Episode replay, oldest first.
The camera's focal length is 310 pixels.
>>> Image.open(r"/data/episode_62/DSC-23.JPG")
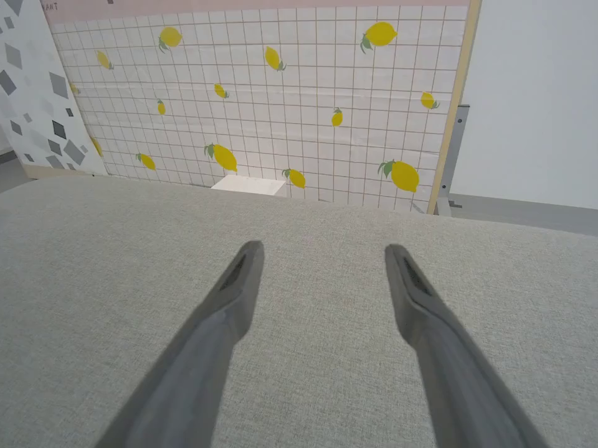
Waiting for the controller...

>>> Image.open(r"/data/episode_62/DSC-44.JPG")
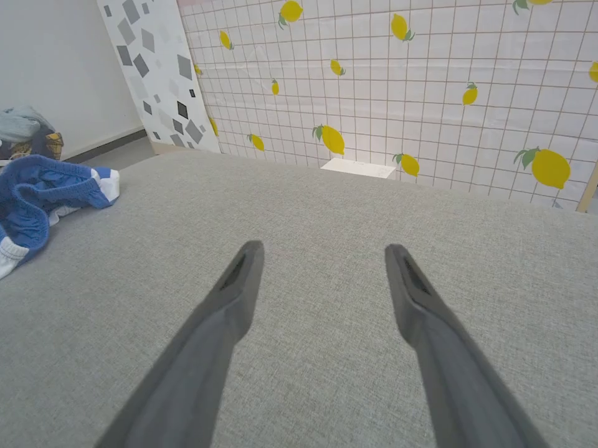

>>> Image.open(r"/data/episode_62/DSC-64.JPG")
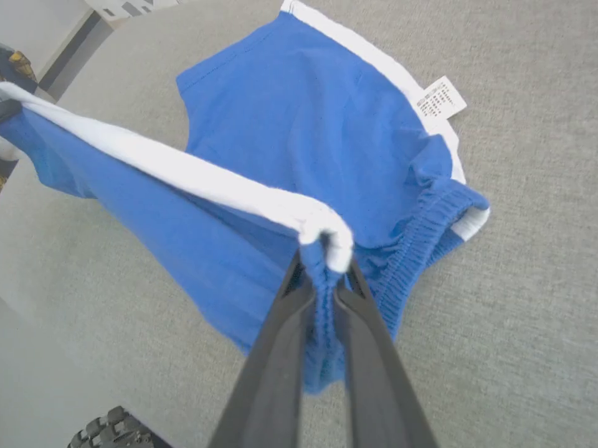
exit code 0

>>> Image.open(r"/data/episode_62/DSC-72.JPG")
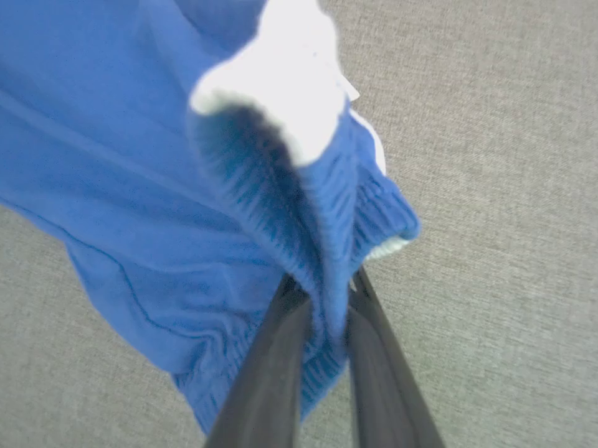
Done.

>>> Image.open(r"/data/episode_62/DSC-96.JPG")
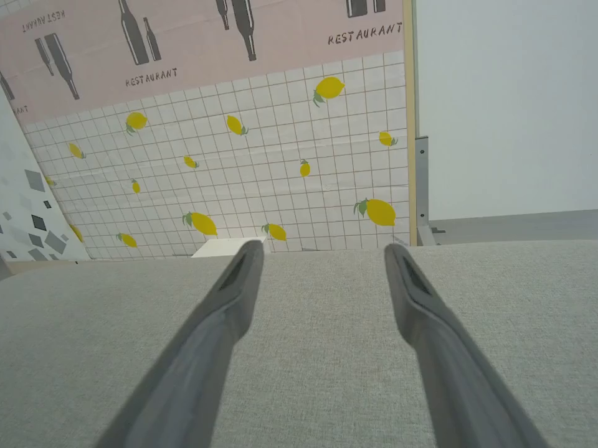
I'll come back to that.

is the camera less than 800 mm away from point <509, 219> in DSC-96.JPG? no
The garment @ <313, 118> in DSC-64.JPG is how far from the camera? 229 mm
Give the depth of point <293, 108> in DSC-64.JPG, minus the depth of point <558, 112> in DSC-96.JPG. -560 mm
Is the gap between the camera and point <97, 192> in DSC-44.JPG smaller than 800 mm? yes
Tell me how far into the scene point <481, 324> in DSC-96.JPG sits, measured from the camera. 255 mm
